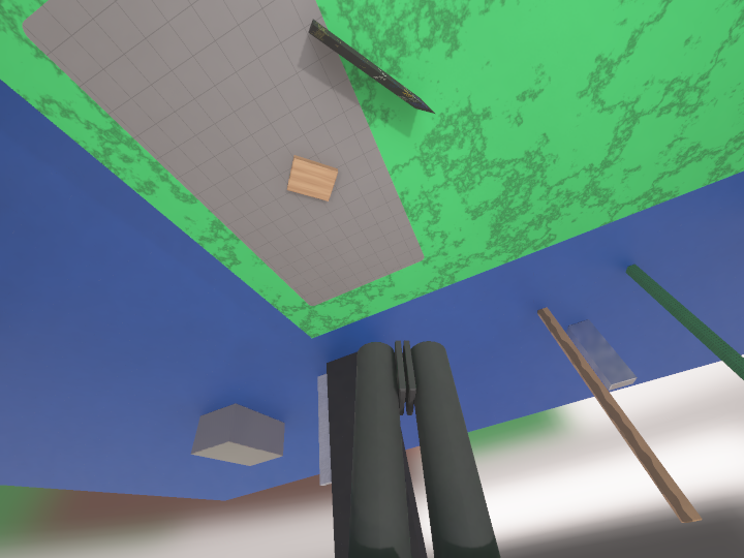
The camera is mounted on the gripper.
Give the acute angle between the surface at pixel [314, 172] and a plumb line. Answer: 89°
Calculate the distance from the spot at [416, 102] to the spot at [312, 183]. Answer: 14 cm
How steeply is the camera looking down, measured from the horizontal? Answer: 43°
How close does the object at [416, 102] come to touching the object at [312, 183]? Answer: 10 cm
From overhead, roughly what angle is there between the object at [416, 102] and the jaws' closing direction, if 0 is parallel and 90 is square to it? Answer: 32°
